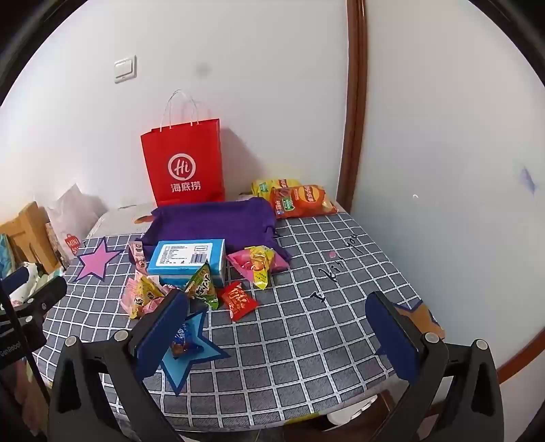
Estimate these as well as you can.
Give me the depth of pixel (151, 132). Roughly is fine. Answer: Approx. 468 millimeters.
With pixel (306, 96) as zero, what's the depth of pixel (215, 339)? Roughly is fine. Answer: Approx. -309 millimeters.
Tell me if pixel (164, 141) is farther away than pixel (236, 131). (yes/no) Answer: No.
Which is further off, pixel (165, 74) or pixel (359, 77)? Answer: Pixel (359, 77).
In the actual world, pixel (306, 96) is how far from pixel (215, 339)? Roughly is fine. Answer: Approx. 741 millimeters.
